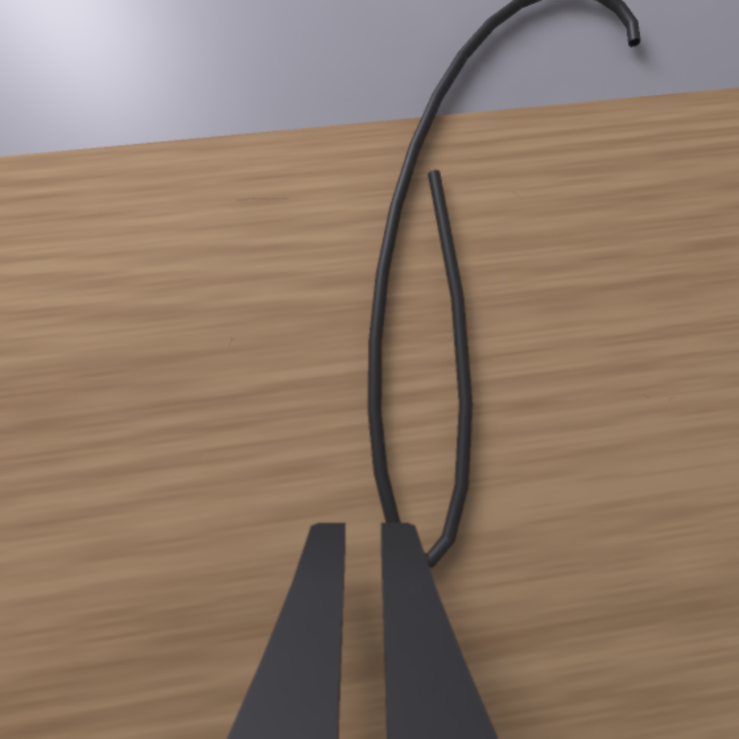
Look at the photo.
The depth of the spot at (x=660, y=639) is 4.9 in.
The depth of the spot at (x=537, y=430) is 5.4 in.
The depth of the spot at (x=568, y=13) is 6.6 in.
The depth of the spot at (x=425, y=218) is 5.9 in.
